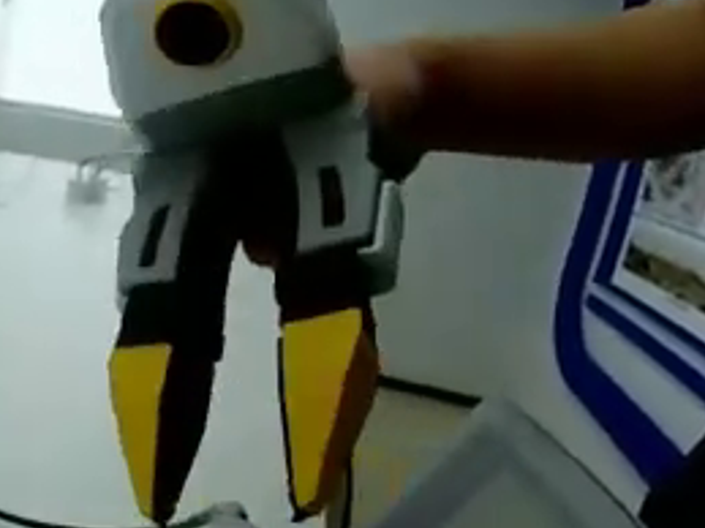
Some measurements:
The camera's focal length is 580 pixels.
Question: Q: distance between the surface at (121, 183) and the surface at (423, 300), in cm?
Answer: 136

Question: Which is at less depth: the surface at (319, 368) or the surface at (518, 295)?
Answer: surface at (319, 368)

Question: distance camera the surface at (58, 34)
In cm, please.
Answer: 225

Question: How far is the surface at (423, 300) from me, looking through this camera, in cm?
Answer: 248

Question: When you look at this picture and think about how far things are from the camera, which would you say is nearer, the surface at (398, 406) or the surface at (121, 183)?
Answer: surface at (121, 183)

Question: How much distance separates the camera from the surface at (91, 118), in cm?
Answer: 234

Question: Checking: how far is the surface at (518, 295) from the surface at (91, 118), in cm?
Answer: 204

